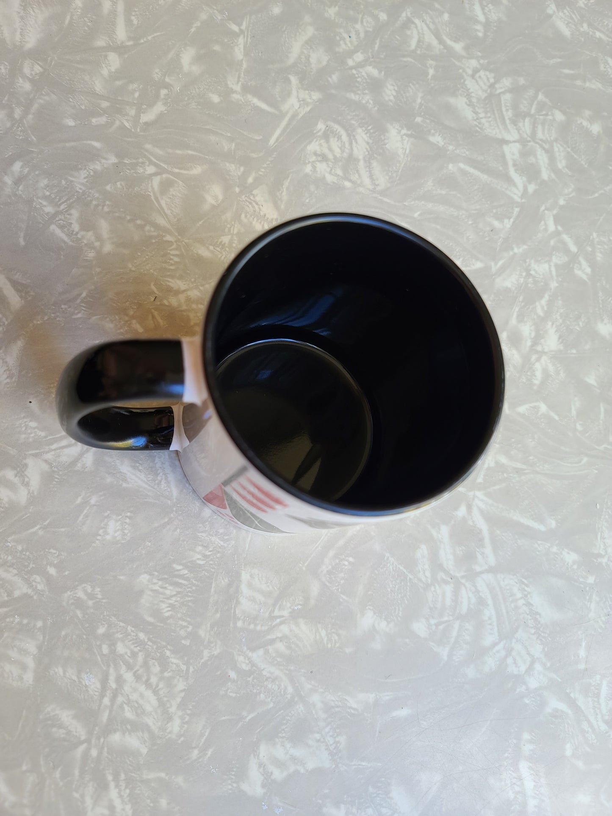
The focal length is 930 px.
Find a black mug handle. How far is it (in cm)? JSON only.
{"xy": [119, 386], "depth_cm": 22.7}
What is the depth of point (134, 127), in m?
0.30
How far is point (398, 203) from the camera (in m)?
0.32
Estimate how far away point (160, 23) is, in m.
0.31
